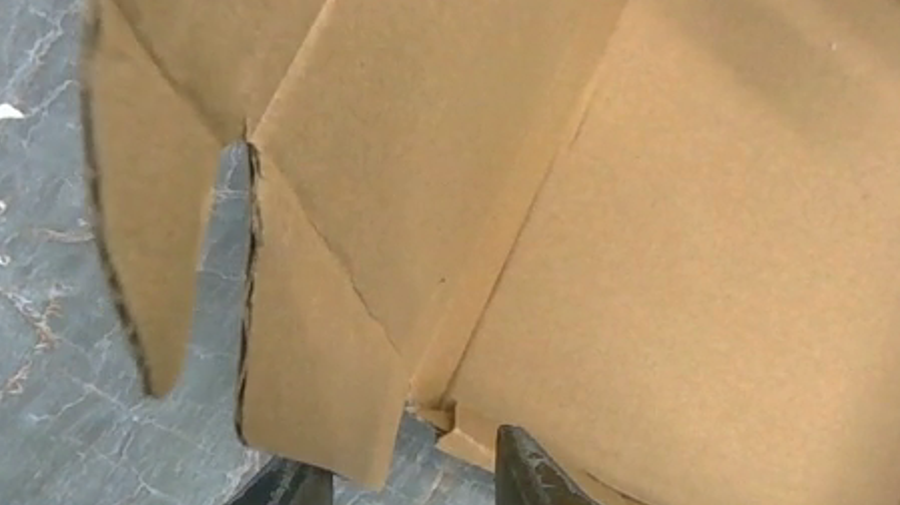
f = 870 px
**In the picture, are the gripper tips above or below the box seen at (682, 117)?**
In the picture, the gripper tips are below the box seen at (682, 117).

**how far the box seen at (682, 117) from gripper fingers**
It measures 15 cm.

